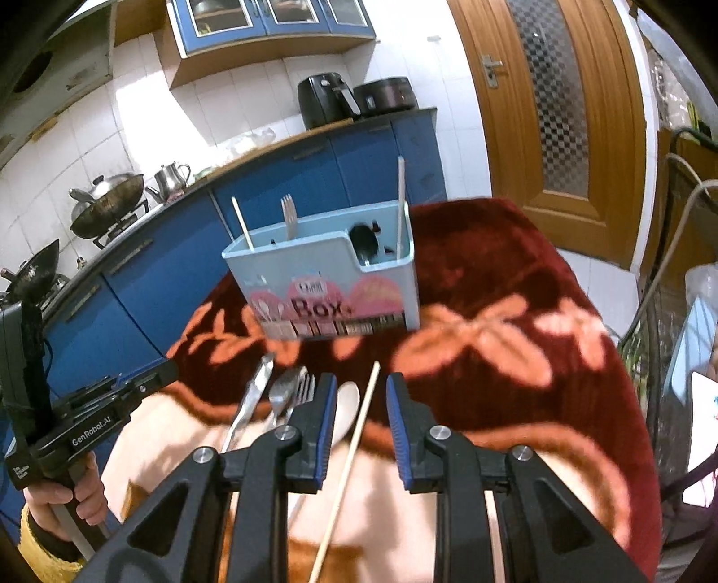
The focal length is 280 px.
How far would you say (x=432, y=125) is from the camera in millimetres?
1229

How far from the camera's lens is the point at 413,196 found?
128.0 centimetres

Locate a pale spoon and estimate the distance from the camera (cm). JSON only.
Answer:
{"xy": [348, 410], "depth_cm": 20.5}

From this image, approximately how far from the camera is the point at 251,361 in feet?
0.96

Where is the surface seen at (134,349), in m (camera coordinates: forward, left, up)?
(0.579, 0.635, -0.108)

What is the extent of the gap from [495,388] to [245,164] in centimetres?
81.4

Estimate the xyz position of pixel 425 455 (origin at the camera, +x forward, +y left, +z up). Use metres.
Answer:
(0.074, -0.020, -0.044)

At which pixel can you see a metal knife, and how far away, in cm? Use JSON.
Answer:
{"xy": [251, 403], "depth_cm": 24.5}

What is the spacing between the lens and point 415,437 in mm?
78

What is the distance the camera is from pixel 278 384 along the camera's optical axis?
0.813 feet

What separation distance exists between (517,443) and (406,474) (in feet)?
0.43

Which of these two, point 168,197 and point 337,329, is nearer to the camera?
point 337,329

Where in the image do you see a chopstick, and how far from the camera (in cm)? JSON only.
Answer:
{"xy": [357, 434], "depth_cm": 19.1}

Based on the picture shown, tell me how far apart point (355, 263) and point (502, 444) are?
184 millimetres

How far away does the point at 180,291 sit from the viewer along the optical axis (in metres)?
0.65

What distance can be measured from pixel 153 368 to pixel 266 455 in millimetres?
166

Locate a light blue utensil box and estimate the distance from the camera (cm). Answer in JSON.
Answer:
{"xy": [332, 277], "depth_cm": 24.3}

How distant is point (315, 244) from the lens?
224 mm

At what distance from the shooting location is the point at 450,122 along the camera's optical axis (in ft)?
3.85

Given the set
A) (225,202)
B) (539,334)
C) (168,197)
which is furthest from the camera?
(168,197)
